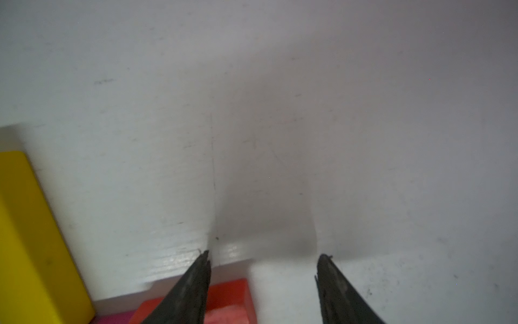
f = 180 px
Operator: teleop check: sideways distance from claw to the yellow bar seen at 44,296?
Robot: 0.104 m to the left
